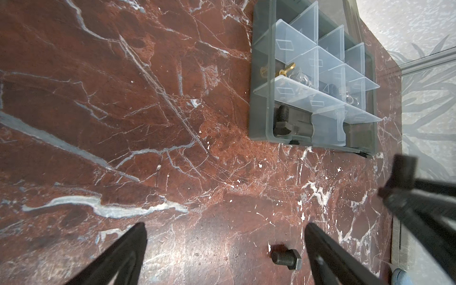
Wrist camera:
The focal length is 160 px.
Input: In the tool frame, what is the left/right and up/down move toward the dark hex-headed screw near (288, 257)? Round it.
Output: In the gripper frame, pointing the fingers straight at the dark hex-headed screw near (288, 257) calls for a shift of 9 cm right and 16 cm down.
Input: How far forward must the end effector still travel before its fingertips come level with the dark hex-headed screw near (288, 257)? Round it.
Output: Around 7 cm forward.
